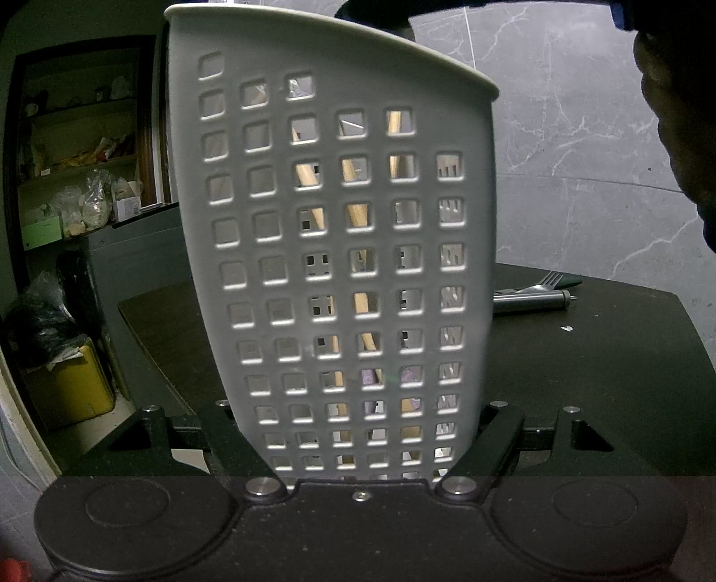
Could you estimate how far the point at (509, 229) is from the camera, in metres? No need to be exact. 0.47 metres
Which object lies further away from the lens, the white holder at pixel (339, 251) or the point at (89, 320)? The point at (89, 320)
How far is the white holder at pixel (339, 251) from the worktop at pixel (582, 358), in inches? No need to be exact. 9 inches
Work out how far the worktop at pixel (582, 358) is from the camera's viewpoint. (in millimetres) 203 millimetres
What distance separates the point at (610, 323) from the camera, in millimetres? 249 millimetres
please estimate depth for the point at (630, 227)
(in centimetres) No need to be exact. 33 centimetres
